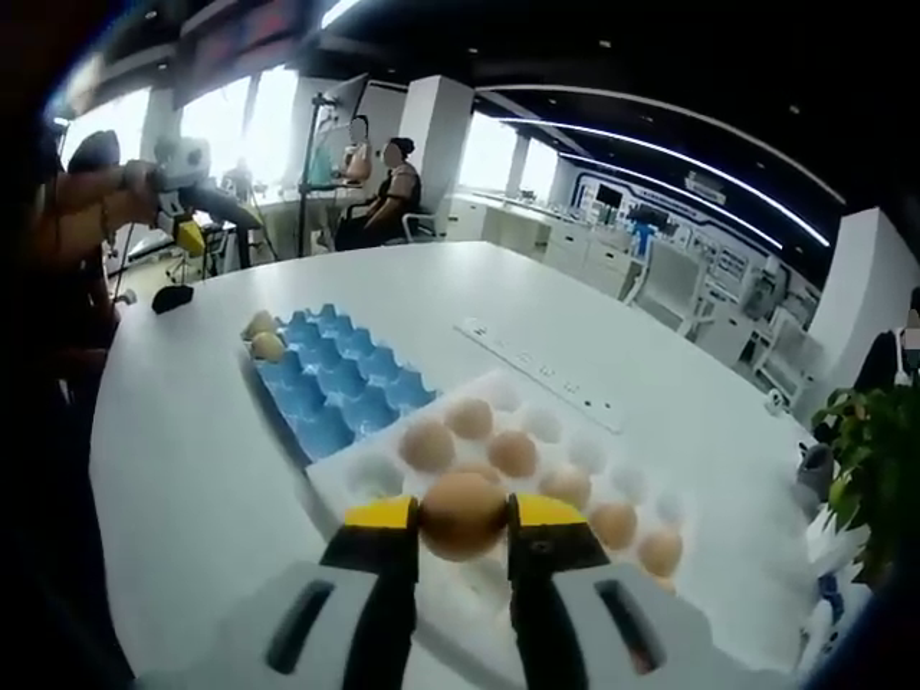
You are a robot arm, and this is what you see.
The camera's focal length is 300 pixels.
To fit around the brown egg at [512, 452], the fingers should spread 1.5 inches.
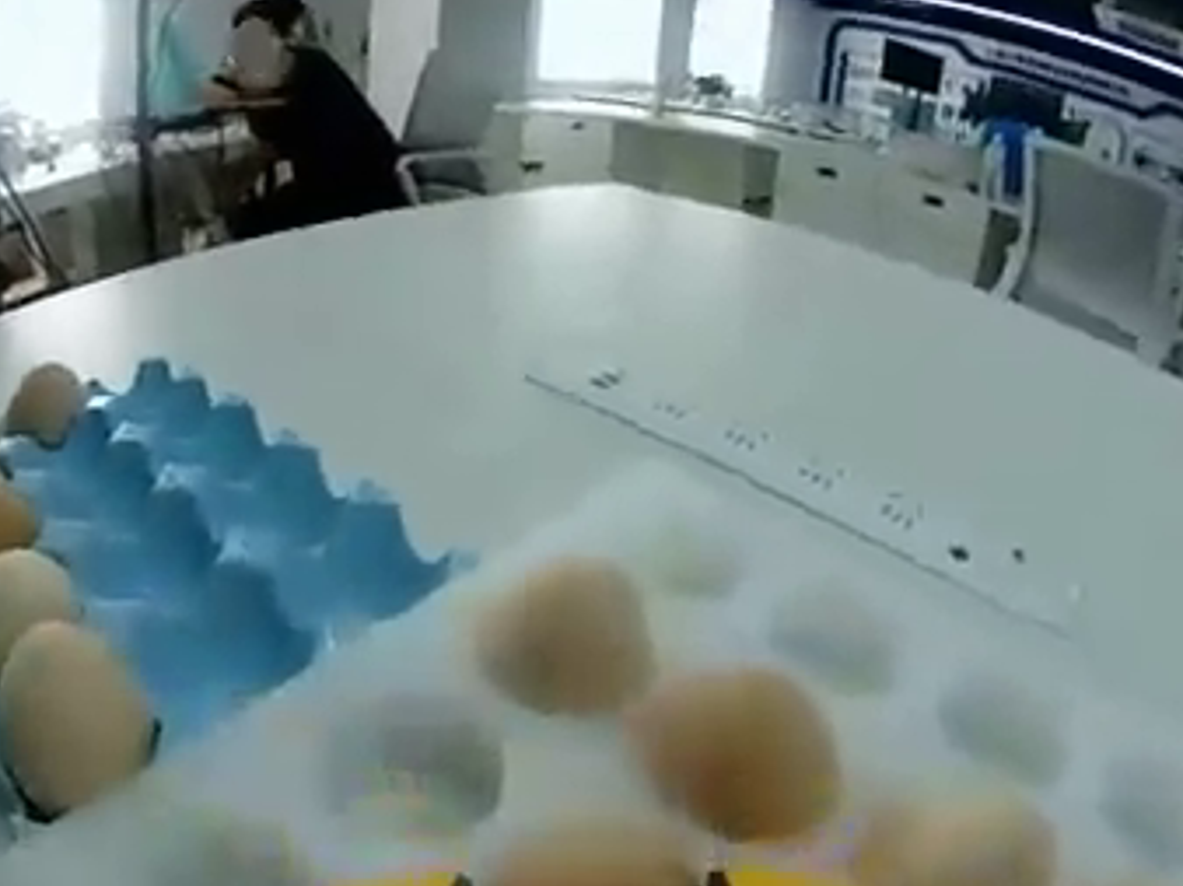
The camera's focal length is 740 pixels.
To fit around the tan egg at [561, 639], the fingers should spread 1.6 inches.
